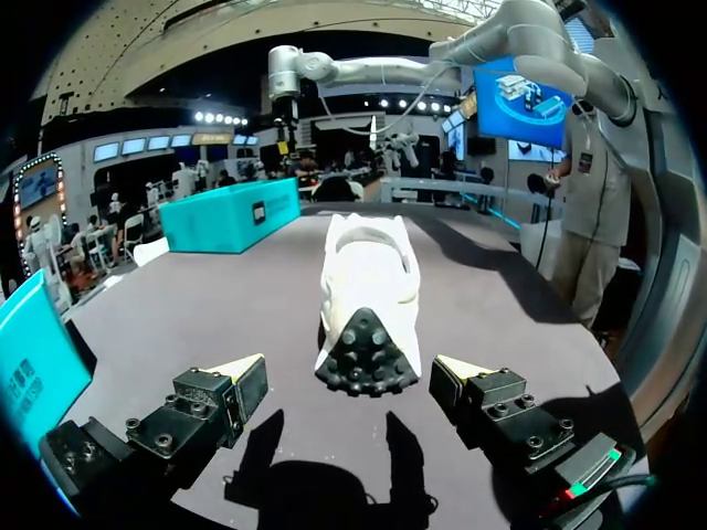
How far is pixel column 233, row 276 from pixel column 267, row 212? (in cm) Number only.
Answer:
26.4
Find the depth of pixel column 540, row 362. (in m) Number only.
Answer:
0.175
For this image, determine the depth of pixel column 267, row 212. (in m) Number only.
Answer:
0.589
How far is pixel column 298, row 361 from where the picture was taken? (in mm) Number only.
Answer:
214
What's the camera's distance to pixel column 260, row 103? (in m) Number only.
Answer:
5.030
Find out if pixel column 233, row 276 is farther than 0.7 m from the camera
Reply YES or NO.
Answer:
NO
